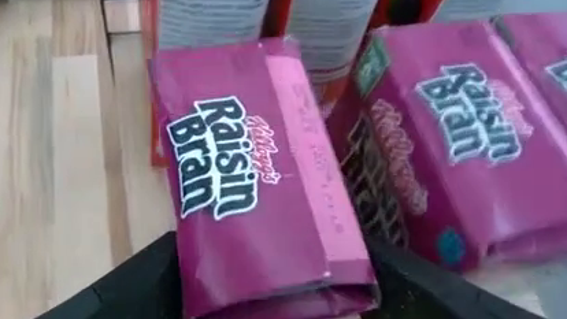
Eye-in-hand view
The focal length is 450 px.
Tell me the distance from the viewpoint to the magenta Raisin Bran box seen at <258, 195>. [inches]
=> I'd say 3.5 inches.
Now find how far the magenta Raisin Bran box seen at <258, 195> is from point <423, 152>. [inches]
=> 1.9 inches
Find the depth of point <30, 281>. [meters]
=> Roughly 0.317 meters from the viewpoint.
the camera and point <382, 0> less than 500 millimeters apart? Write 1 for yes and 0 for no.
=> 1
